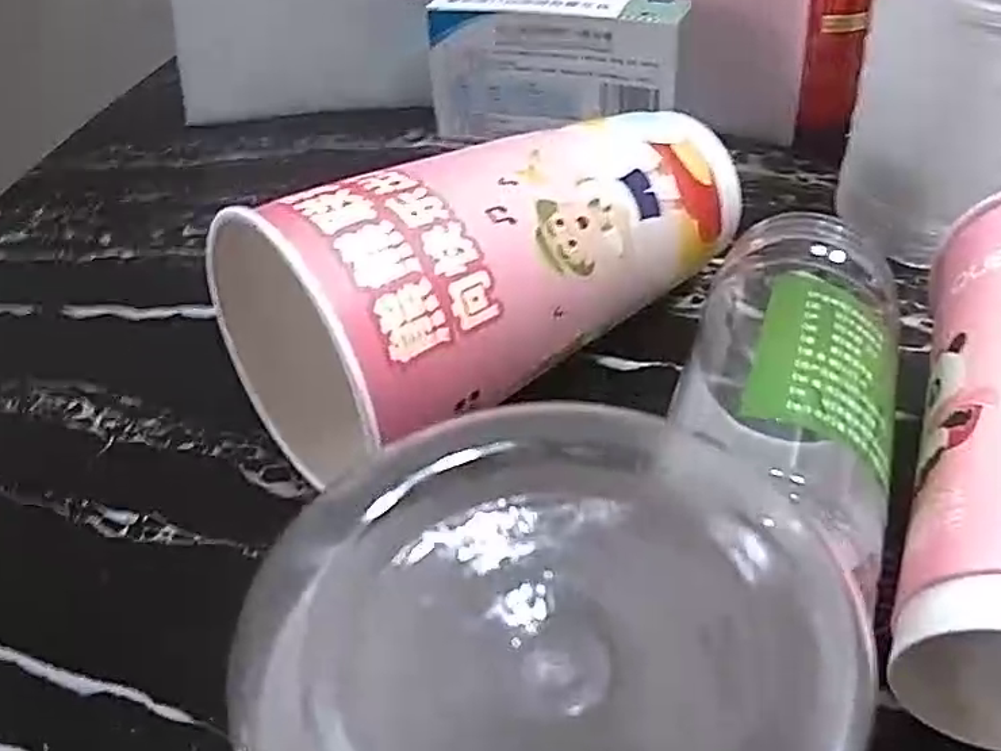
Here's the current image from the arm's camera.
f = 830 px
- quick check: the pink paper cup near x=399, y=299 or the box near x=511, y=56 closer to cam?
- The pink paper cup.
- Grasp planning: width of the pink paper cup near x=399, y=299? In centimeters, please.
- 6.8 centimeters.
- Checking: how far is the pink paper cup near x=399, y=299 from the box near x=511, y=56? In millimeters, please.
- 224 millimeters.
